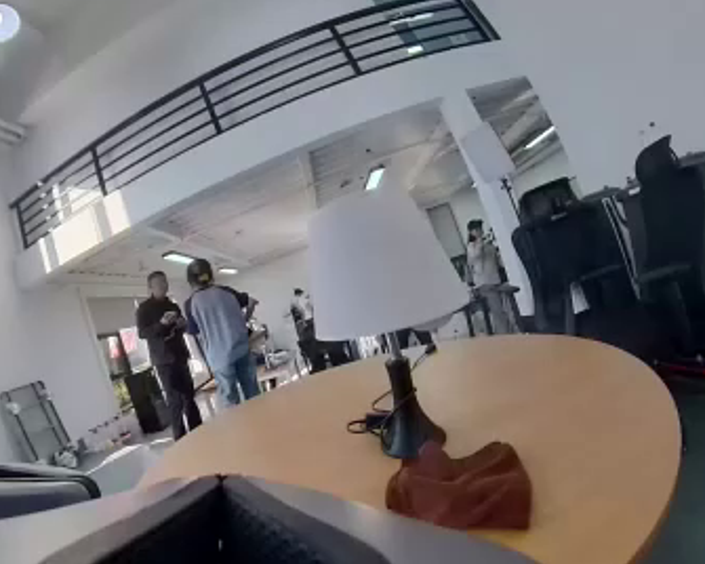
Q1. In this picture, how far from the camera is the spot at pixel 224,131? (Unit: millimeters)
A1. 2670 mm

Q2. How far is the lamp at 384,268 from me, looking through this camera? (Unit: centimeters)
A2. 37.4 cm

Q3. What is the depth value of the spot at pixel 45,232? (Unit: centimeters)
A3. 257.1 cm

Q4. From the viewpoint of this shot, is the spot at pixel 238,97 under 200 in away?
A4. yes

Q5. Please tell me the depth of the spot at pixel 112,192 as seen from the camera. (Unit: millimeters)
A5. 2503 mm

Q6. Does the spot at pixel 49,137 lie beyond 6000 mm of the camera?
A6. no

